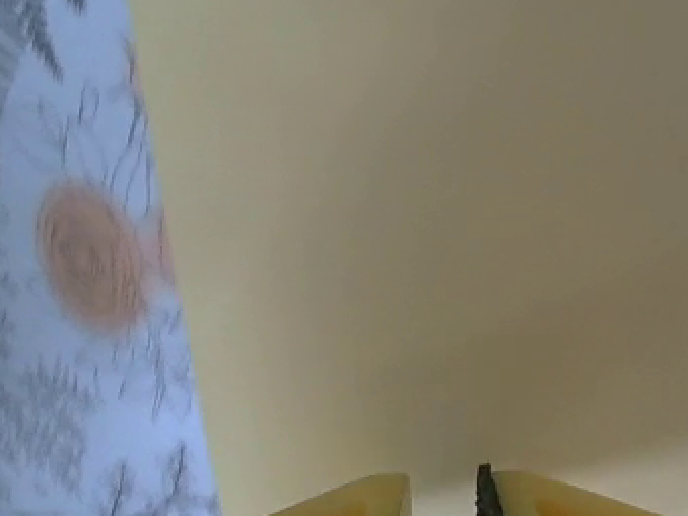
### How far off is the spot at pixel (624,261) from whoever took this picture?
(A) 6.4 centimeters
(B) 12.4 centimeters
(B) 12.4 centimeters

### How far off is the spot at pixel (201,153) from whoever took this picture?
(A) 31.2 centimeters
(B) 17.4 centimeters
(B) 17.4 centimeters

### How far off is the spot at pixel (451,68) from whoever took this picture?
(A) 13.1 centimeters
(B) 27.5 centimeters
(A) 13.1 centimeters

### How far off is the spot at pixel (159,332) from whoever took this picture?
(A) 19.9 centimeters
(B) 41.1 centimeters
(A) 19.9 centimeters

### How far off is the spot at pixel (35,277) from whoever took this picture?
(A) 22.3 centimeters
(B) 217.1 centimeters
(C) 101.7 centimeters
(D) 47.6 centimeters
(A) 22.3 centimeters

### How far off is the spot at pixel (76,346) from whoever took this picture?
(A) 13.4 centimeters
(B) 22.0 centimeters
(B) 22.0 centimeters

